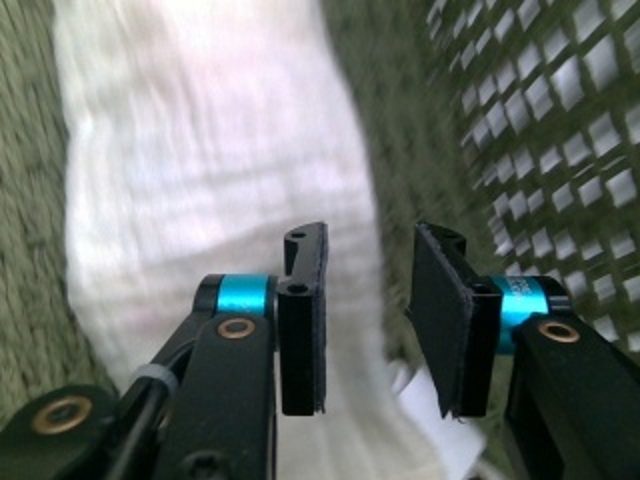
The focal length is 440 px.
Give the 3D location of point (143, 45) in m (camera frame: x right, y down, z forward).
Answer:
(-0.053, -0.059, 0.132)

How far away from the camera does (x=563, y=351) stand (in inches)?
2.57

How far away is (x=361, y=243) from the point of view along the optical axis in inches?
5.53

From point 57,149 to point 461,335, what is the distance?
0.404ft

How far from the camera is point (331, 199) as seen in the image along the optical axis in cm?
13.0

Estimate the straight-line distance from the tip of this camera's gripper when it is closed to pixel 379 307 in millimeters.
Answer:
34

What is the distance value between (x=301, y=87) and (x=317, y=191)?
3.5 cm

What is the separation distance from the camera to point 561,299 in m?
0.078

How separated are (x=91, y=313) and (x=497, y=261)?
0.437 ft

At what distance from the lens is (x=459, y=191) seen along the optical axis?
153mm

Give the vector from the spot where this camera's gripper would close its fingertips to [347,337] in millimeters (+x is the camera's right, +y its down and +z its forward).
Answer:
(-4, 21, 16)

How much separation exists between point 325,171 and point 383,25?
65mm

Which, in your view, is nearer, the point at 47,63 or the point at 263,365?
the point at 263,365

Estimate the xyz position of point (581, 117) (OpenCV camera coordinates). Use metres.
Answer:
(0.065, -0.031, 0.106)

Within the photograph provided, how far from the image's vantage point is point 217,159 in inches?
4.71

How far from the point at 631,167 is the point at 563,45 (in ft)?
0.113

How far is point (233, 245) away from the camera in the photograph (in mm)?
119

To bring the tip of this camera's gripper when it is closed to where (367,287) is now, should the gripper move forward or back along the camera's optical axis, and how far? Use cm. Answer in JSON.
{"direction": "forward", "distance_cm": 2.8}

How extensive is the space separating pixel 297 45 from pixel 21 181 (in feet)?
0.307

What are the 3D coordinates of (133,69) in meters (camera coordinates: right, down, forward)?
(-0.056, -0.052, 0.132)

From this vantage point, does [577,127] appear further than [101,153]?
No

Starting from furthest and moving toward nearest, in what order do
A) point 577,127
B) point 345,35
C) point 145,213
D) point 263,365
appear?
point 345,35 → point 145,213 → point 577,127 → point 263,365

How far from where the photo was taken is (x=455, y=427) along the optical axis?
0.147 meters

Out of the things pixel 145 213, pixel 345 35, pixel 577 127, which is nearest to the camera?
pixel 577 127

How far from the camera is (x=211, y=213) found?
0.386ft

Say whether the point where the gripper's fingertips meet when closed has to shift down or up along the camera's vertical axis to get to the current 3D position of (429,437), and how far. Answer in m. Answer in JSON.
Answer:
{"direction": "down", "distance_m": 0.054}
